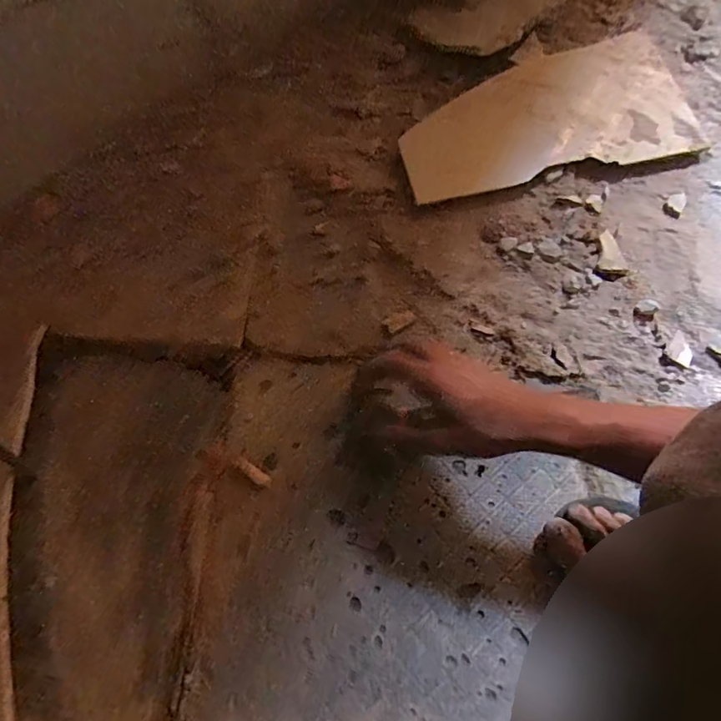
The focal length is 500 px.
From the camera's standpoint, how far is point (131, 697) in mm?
479

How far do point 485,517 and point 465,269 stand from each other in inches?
11.36

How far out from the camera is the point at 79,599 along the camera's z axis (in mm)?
504

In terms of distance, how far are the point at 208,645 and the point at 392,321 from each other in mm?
390

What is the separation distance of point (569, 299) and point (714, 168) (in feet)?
0.92

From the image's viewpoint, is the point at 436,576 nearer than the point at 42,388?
Yes

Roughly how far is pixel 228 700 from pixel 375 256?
49.1 cm

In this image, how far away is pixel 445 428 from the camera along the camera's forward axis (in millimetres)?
406

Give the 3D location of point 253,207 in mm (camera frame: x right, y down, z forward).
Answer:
(-137, -195, 637)

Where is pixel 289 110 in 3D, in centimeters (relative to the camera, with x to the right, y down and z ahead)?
(-9.2, -32.7, 65.5)

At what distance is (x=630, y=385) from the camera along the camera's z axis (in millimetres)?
563

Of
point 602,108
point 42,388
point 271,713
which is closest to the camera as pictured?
point 271,713

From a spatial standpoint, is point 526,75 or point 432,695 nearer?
point 432,695

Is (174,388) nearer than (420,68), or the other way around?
(174,388)

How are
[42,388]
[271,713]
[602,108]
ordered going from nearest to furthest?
[271,713] → [42,388] → [602,108]

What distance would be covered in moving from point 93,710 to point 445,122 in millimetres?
752

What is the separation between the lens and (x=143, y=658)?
49.0cm

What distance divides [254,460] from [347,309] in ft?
0.67

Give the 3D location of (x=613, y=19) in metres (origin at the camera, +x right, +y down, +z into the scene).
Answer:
(0.369, -0.497, 0.728)

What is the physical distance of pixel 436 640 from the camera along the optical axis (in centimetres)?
49.1

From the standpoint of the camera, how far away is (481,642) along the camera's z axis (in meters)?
0.49

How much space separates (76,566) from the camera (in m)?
0.52

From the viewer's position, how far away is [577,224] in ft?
2.04
